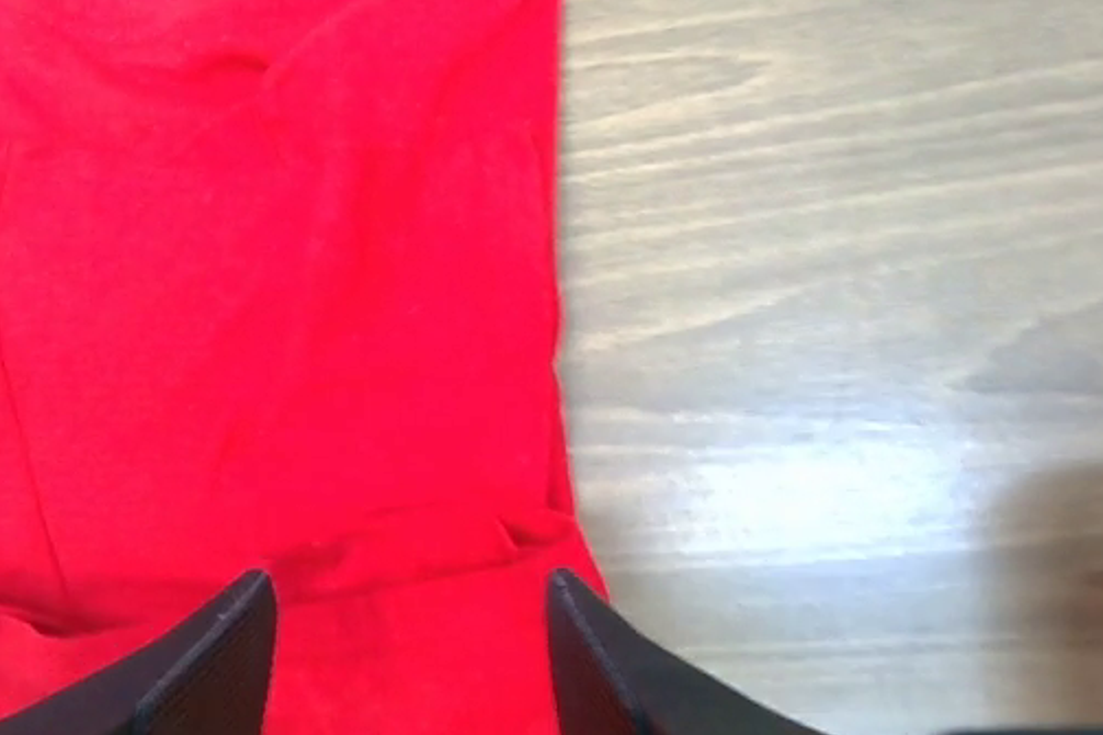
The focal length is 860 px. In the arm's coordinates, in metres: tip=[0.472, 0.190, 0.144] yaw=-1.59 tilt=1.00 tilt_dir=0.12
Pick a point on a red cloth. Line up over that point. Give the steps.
Red cloth: at (211, 220)
Spot straight below the gripper: (503, 581)
Gap right in the picture ≈ -0.098 m
Gap up in the picture ≈ 0.124 m
Picture right, in the arm's axes = (cos(yaw), sin(yaw)) = (cos(-1.59), sin(-1.59)) = (-0.019, -1.000)
Picture up, in the arm's axes = (-sin(yaw), cos(yaw)) = (1.000, -0.019)
Move = gap right · picture right + gap up · picture up = -0.098 · (-0.019, -1.000) + 0.124 · (1.000, -0.019) = (0.126, 0.096) m
Target = tip + move = (0.472, 0.190) + (0.126, 0.096) = (0.598, 0.286) m
Length of the move = √(0.126² + 0.096²) = 0.158 m
Lined up before moving (within 0.02 m)? 0.158 ≥ 0.02, so no
